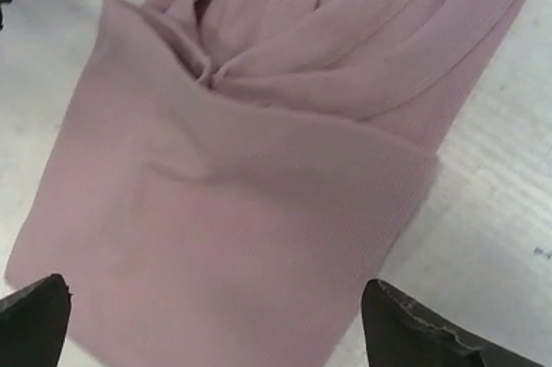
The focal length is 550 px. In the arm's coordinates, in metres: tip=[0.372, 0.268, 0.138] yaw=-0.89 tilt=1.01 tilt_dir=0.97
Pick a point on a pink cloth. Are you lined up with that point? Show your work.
Pink cloth: pixel (241, 166)
Where the gripper would land, going straight down: (331, 281)
Gap right in the picture ≈ -0.046 m
Gap up in the picture ≈ 0.058 m
Picture right, in the arm's axes = (cos(yaw), sin(yaw)) = (cos(-0.89), sin(-0.89)) = (0.629, -0.777)
Picture up, in the arm's axes = (-sin(yaw), cos(yaw)) = (0.777, 0.629)
Move = gap right × picture right + gap up × picture up = -0.046 × (0.629, -0.777) + 0.058 × (0.777, 0.629) = (0.016, 0.072) m
Goal = tip + move = (0.372, 0.268) + (0.016, 0.072) = (0.388, 0.340) m
Distance to move = √(0.016² + 0.072²) = 0.074 m
Lined up (within 0.02 m)? 0.074 ≥ 0.02, so no
